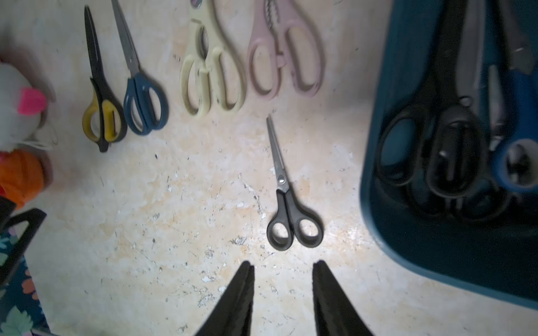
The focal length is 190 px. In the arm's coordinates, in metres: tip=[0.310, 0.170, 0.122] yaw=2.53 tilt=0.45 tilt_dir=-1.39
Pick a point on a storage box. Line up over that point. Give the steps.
Storage box: at (436, 255)
Spot straight below the gripper: (308, 199)
Offset right in the image ≈ 0.095 m
Offset up in the image ≈ -0.010 m
Image right, in the arm's axes = (cos(yaw), sin(yaw)) = (cos(2.53), sin(2.53)) = (-0.819, 0.574)
Image up, in the arm's axes = (-sin(yaw), cos(yaw)) = (-0.574, -0.819)
Move = offset right × image right + offset up × image up = 0.095 × (-0.819, 0.574) + (-0.010) × (-0.574, -0.819) = (-0.072, 0.063) m
New position = tip + move = (0.310, 0.170) + (-0.072, 0.063) = (0.238, 0.233) m
Distance to move = √((-0.072)² + 0.063²) = 0.096 m
Lined up before the move (within 0.02 m)? 0.096 ≥ 0.02, so no
